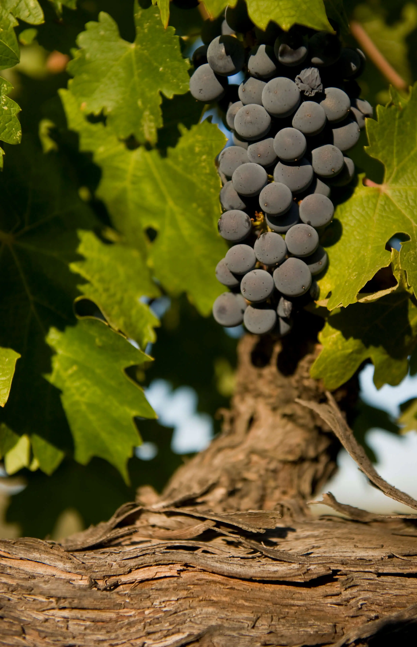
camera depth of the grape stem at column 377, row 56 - 340mm
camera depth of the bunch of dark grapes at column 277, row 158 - 253mm
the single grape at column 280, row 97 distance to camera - 241mm
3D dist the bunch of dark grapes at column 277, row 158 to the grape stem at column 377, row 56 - 123mm
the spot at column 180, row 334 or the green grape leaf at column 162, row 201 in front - the green grape leaf at column 162, row 201
